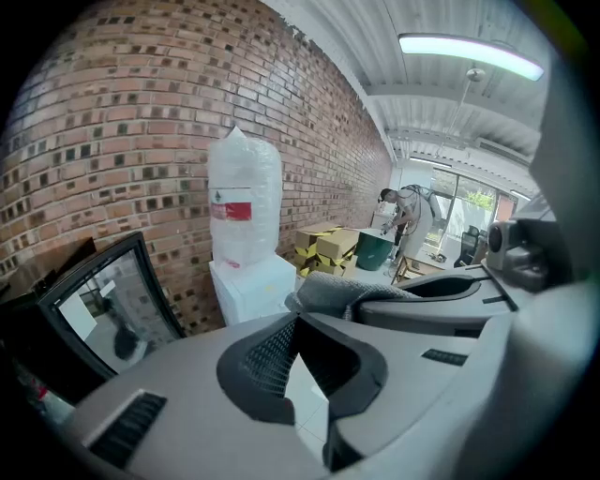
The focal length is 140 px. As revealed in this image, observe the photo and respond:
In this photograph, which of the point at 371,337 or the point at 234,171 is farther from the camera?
the point at 234,171

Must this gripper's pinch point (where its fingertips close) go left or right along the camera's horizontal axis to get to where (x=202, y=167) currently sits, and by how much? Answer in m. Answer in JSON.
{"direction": "left", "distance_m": 0.433}

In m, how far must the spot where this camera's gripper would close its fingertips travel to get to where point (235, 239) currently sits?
0.368

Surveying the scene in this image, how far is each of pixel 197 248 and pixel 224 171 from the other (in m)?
0.424

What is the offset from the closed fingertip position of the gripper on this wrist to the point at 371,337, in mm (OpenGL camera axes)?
(30, 0, 49)

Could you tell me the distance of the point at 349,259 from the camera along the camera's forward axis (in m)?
0.854

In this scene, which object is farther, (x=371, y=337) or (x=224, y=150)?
(x=224, y=150)

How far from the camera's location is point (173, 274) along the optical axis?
0.506 meters

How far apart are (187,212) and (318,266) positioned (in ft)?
2.309

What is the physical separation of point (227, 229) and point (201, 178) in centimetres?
33.5

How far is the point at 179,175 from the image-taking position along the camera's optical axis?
0.445 meters

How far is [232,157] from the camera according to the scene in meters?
0.350

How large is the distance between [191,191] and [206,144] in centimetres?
21.8

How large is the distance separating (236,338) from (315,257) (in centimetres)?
74.4

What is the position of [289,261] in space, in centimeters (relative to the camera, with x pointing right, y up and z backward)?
(-9.1, -19.3, -111.1)

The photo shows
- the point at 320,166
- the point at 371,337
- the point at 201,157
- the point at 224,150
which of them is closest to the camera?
the point at 371,337

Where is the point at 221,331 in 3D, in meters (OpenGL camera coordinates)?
(-0.046, -0.055, -0.067)

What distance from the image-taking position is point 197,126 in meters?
0.427

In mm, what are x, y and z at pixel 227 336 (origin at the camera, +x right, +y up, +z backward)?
(-40, -55, -63)

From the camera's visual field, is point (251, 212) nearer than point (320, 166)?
Yes

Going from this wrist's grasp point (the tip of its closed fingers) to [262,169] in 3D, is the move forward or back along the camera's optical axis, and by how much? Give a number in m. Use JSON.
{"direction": "forward", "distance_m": 0.287}

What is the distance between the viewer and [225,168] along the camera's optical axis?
1.155 ft

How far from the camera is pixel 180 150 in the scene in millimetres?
415

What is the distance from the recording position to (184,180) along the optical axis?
46.5 cm

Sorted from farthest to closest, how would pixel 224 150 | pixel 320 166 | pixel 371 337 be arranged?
pixel 320 166 > pixel 224 150 > pixel 371 337

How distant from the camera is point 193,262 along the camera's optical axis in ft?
1.873

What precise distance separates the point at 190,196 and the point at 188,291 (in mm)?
457
